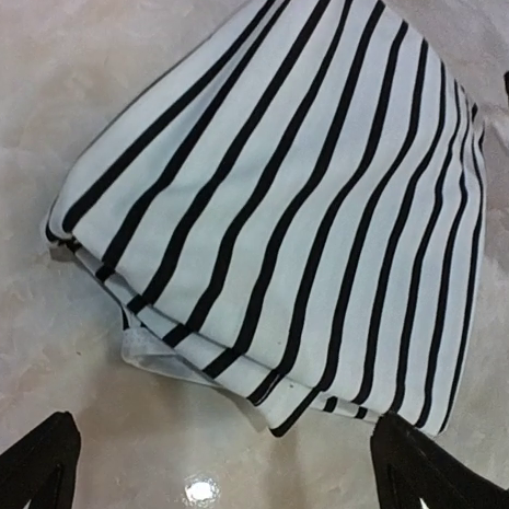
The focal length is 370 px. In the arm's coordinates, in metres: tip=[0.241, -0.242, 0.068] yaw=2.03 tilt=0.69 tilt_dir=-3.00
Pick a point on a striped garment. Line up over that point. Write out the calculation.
Striped garment: at (278, 209)
Spot straight below the gripper: (189, 398)
Error right in the picture ≈ 0.034 m
Error up in the picture ≈ 0.082 m
Picture right, in the arm's axes = (cos(yaw), sin(yaw)) = (cos(2.03), sin(2.03)) = (-0.443, 0.896)
Picture up, in the arm's axes = (-sin(yaw), cos(yaw)) = (-0.896, -0.443)
Move = error right * picture right + error up * picture up = 0.034 * (-0.443, 0.896) + 0.082 * (-0.896, -0.443) = (-0.089, -0.006) m
Goal = tip + move = (0.241, -0.242) + (-0.089, -0.006) = (0.152, -0.248) m
Distance to move = sqrt((-0.089)^2 + (-0.006)^2) = 0.089 m
Lined up already (within 0.02 m)? 0.089 >= 0.02, so no
